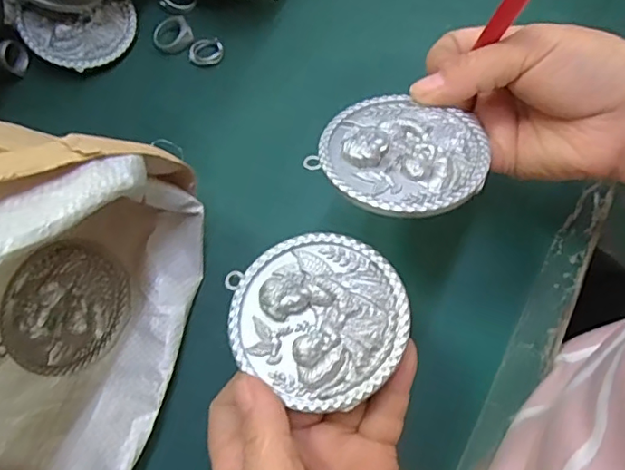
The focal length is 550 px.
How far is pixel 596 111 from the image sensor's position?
0.797 feet

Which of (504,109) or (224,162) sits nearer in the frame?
(504,109)

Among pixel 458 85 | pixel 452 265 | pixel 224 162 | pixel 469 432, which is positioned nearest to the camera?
pixel 458 85

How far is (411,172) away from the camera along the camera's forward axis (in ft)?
0.78

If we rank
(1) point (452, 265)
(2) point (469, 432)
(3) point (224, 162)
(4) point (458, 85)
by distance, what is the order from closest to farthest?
(4) point (458, 85)
(2) point (469, 432)
(1) point (452, 265)
(3) point (224, 162)

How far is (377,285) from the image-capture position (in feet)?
0.76

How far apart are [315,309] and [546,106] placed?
0.463ft

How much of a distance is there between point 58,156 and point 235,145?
0.15 meters

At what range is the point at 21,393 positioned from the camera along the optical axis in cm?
29.5

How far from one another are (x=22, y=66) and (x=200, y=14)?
4.99 inches

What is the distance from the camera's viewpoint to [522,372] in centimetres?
29.4

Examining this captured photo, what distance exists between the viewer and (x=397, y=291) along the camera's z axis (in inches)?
9.01

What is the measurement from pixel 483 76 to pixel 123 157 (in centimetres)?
16.5

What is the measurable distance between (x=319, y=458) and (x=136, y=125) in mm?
237

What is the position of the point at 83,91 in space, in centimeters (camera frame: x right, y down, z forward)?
(-15.2, -9.5, 36.4)

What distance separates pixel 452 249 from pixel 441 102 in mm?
96

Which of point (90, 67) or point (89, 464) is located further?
point (90, 67)

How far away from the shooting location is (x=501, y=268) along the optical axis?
0.32 meters

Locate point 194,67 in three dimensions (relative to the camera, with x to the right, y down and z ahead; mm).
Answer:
(-81, -115, 377)

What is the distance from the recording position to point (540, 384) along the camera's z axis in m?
0.29

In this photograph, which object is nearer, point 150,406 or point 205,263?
point 150,406

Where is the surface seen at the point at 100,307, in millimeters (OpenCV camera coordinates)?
(-115, 39, 299)

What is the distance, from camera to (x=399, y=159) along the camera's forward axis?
0.24 metres
